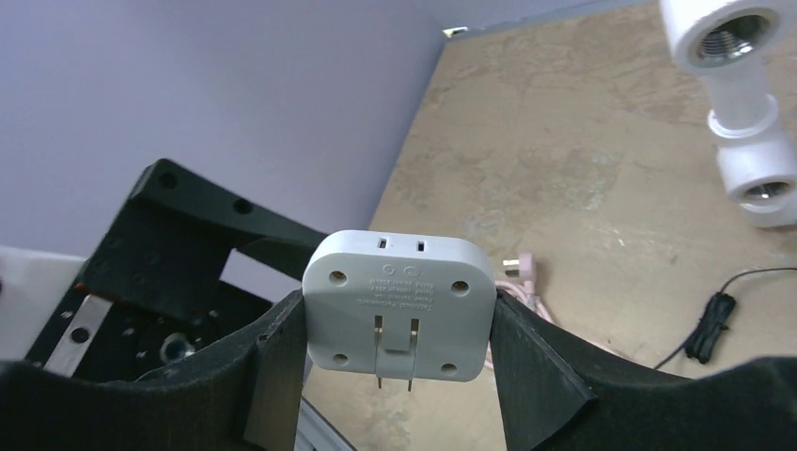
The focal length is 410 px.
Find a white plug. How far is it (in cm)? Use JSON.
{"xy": [397, 287], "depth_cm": 13.0}
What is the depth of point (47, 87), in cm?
45.1
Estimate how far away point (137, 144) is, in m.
0.52
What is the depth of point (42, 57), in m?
0.45
